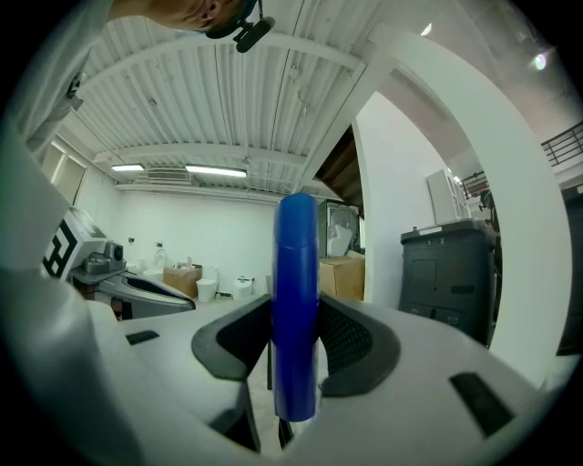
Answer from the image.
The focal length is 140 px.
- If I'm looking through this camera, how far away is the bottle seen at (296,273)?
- ~0.08 m
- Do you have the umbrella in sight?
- nope
